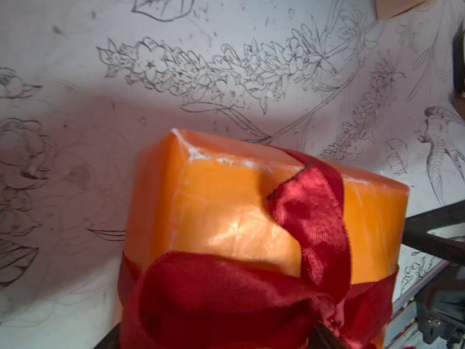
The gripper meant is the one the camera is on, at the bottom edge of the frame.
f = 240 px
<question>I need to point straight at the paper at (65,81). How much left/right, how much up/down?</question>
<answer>Jog 8.2 cm left and 8.6 cm up.</answer>
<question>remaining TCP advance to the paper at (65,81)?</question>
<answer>Estimated 7.4 cm.</answer>
